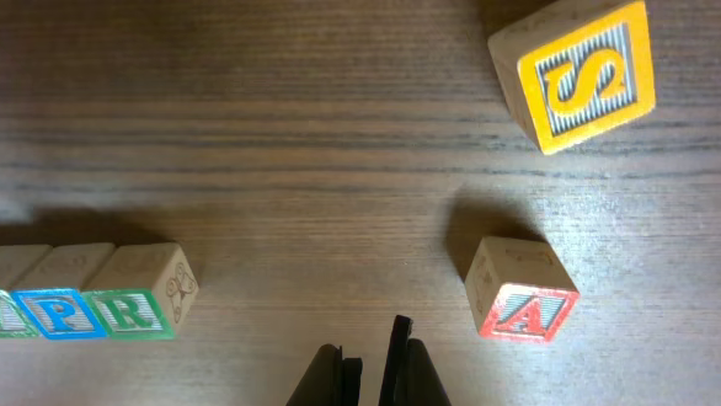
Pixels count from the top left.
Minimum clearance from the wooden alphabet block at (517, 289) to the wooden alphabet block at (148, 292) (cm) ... 12
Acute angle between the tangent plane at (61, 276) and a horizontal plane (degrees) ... 89
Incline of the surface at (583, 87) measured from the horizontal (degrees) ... 1
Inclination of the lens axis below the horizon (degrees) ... 58
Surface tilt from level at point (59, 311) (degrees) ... 0
